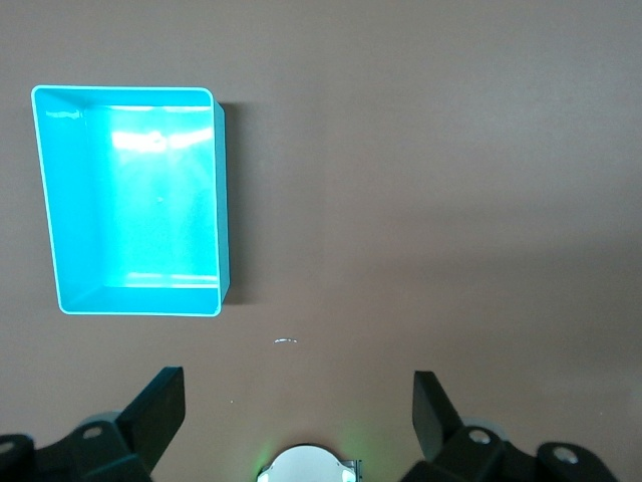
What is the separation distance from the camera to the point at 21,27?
1.914 ft

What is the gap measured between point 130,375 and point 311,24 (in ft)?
2.206

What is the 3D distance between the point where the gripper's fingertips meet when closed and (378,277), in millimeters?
519

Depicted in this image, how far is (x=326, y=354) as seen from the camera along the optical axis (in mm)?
702

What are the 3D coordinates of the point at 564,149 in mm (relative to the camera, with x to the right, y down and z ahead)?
(394, -158, 633)

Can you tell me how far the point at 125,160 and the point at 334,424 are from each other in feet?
1.950

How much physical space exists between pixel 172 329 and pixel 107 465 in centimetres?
64.6

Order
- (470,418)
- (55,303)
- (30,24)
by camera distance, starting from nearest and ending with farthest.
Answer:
(30,24) → (55,303) → (470,418)

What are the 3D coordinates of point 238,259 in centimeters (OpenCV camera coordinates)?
(-14.6, 2.4, 66.3)

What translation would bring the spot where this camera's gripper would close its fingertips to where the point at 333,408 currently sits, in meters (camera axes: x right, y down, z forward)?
(0.028, 0.242, 0.560)

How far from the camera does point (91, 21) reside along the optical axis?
58.3 centimetres

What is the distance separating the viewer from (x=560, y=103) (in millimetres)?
618

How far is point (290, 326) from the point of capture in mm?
689

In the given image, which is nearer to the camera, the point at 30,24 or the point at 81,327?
the point at 30,24

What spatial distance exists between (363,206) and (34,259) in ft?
1.858

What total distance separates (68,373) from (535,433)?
0.882 m

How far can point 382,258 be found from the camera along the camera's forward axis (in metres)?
0.666

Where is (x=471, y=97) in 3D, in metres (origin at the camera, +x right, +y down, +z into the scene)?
(0.235, -0.234, 0.614)

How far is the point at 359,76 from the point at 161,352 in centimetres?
58.1

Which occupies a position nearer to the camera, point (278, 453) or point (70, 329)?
point (70, 329)

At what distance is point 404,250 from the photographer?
0.664 meters

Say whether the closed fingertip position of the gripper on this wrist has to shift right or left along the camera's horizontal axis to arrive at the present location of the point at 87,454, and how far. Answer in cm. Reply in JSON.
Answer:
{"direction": "left", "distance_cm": 4.9}

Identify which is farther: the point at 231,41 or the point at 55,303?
the point at 55,303

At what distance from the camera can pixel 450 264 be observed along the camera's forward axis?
0.670 metres

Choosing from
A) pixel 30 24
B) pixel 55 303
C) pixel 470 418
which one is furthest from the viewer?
pixel 470 418

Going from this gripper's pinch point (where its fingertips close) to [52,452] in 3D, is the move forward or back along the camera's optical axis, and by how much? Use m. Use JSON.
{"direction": "back", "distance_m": 0.059}

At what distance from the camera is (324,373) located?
709mm
